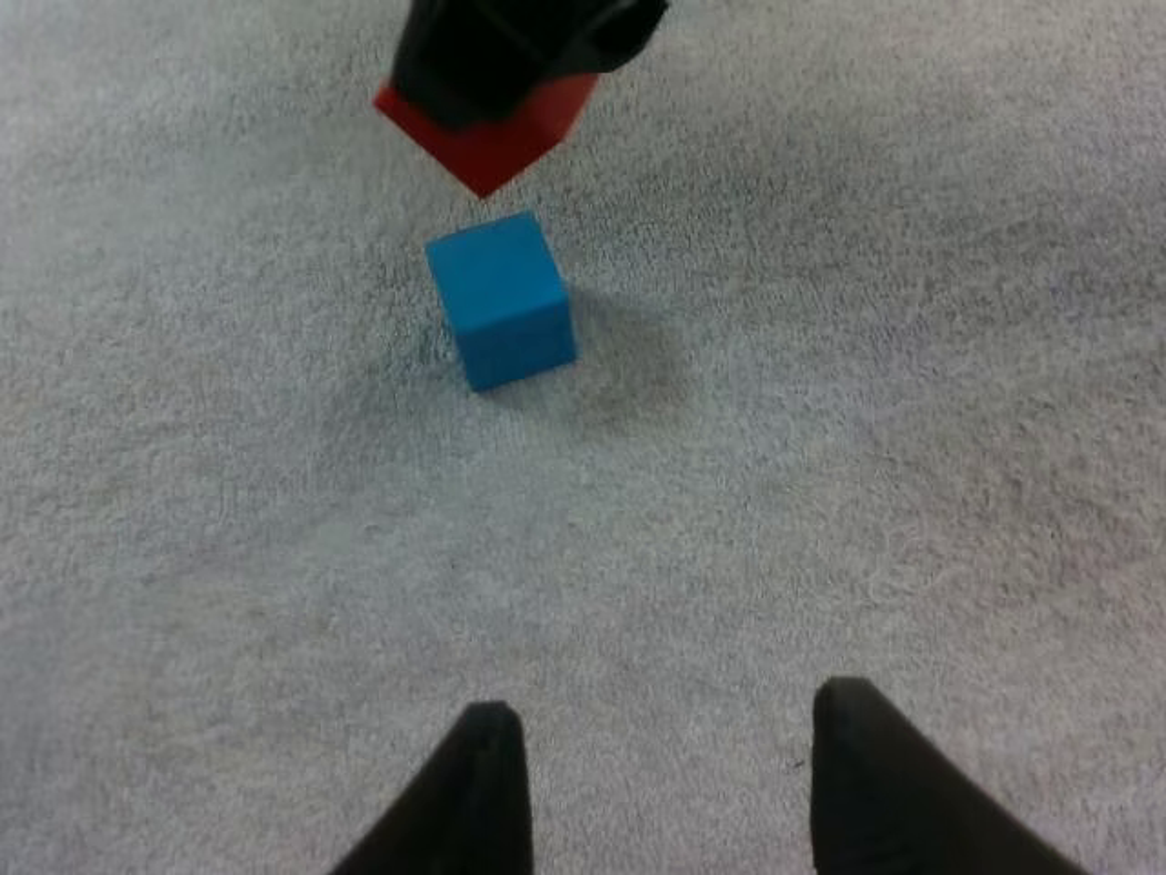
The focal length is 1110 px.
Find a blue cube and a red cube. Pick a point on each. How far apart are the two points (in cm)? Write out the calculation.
Blue cube: pixel (501, 298), depth ≈ 34.6 cm
Red cube: pixel (489, 137), depth ≈ 28.6 cm
Offset in the image plane ≈ 3.3 cm
Depth offset = 34.6 - 28.6 = 6.0 cm
Distance = √(offset in the image plane² + depth offset²) = √(3.3² + 6.0²) = 6.8 cm
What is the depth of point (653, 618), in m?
0.336
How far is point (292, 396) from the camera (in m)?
0.378
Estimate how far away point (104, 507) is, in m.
0.364
